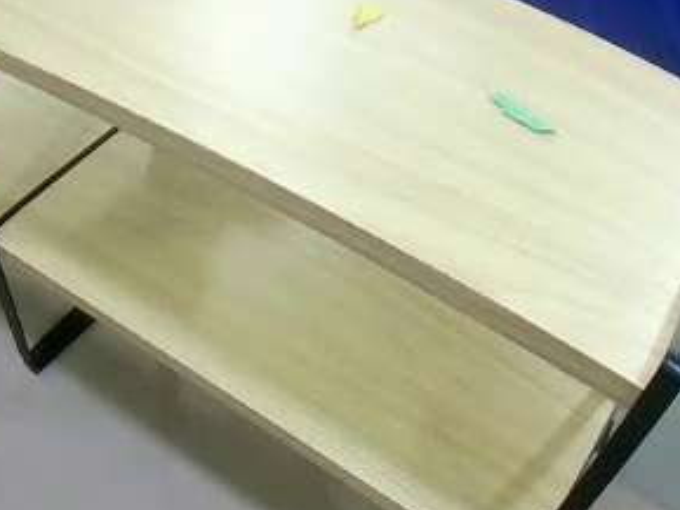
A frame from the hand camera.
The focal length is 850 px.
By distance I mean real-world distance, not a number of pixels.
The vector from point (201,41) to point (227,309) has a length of 0.183 meters.
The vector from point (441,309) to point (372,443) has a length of 0.109 meters.
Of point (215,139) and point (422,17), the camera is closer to point (215,139).
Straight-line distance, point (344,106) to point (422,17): 0.087 meters.
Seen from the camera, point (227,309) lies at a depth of 0.515 meters.
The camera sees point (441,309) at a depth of 0.532 meters.
